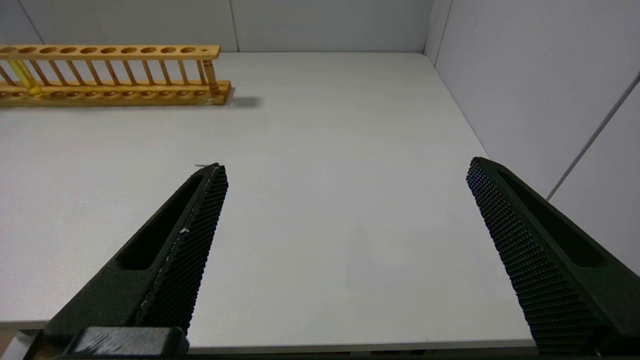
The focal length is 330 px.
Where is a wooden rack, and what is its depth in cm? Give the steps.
Pixel: (96, 91)
Edges: (115, 46), (115, 105)
Apparent size = 105 - 46 = 59 px
Real size: about 9.3 cm
Depth = focal length * real size / apparent size = 330 * 9.3 / 59 = 52.0 cm
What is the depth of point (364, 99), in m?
0.608
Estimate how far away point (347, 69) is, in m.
0.710
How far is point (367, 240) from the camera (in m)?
0.348
